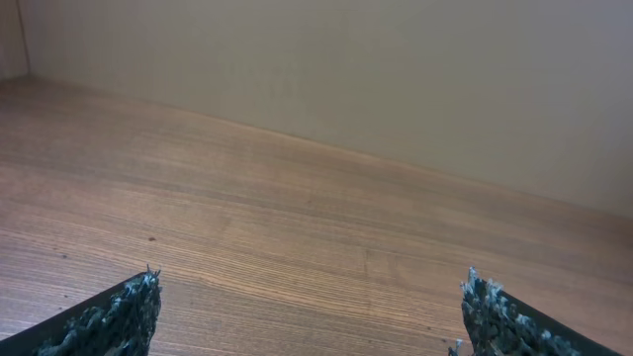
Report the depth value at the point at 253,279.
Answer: 12.1 inches.
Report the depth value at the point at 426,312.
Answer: 12.7 inches.
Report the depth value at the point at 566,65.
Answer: 21.2 inches.
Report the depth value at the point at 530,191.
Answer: 25.9 inches.
